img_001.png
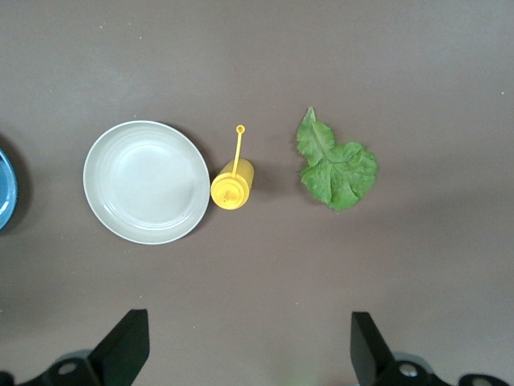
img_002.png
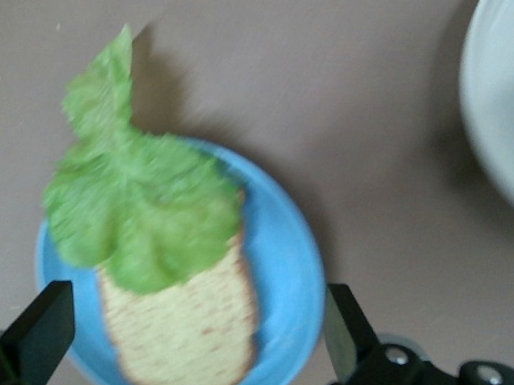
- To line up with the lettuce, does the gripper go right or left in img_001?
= right
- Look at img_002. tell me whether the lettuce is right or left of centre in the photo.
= left
